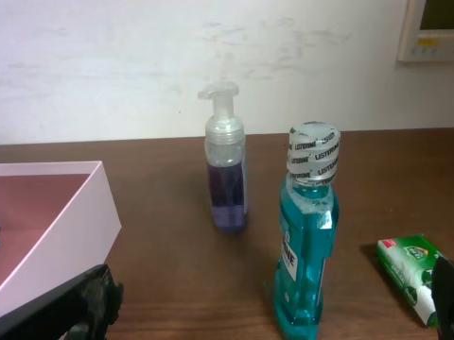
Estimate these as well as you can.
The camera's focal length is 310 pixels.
Query: How far does the green packet at pixel x=409, y=254 lie from the point of view of this shot in cm? Round it. Answer in a sentence.
Result: The green packet at pixel x=409, y=254 appears at a camera distance of 29 cm.
Query: What's the straight-line gap from fingertip to the blue mouthwash bottle at pixel x=307, y=197 in cm? Round it. Answer in a sentence.
Result: The distance from the fingertips to the blue mouthwash bottle at pixel x=307, y=197 is 10 cm.
Query: Where does the green packet at pixel x=409, y=254 sit laterally compared with the fingertips in cm? Round it. Answer in a sentence.
Result: Taken left-right from the claw, the green packet at pixel x=409, y=254 is located 14 cm to the right.
